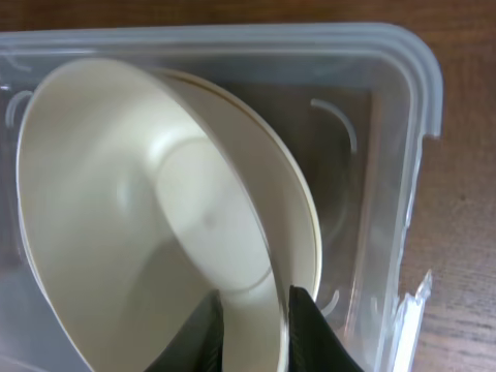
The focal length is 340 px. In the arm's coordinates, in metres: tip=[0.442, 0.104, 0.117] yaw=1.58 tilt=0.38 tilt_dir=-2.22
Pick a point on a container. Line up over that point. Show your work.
Container: at (339, 82)
Spot straight below the gripper: (307, 203)
Offset right in the picture ≈ 0.015 m
Offset up in the picture ≈ 0.073 m
Picture right, in the arm's axes = (cos(yaw), sin(yaw)) = (cos(1.58), sin(1.58)) = (-0.009, 1.000)
Picture up, in the arm's axes = (-sin(yaw), cos(yaw)) = (-1.000, -0.009)
Move = offset right × picture right + offset up × picture up = 0.015 × (-0.009, 1.000) + 0.073 × (-1.000, -0.009) = (-0.073, 0.014) m
Target = tip + move = (0.442, 0.104) + (-0.073, 0.014) = (0.369, 0.118) m
Length of the move = √((-0.073)² + 0.014²) = 0.074 m
Lined up already (within 0.02 m)? 0.074 ≥ 0.02, so no
